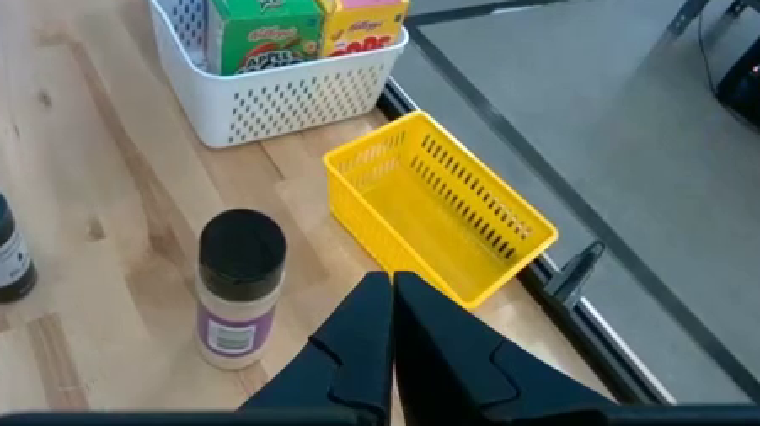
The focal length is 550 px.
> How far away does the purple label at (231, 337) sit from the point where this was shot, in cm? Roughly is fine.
32 cm
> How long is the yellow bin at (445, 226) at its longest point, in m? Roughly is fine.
0.16 m
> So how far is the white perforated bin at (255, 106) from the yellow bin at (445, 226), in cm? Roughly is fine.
18 cm
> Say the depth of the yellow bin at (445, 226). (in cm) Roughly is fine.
46 cm
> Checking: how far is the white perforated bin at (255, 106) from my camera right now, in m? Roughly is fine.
0.42 m
